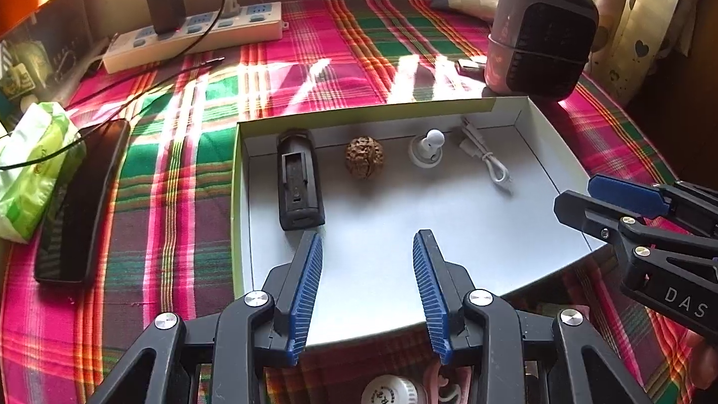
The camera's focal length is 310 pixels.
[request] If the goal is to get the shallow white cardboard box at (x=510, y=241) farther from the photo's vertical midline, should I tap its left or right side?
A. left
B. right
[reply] A
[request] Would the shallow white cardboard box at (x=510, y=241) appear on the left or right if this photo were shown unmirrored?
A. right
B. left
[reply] A
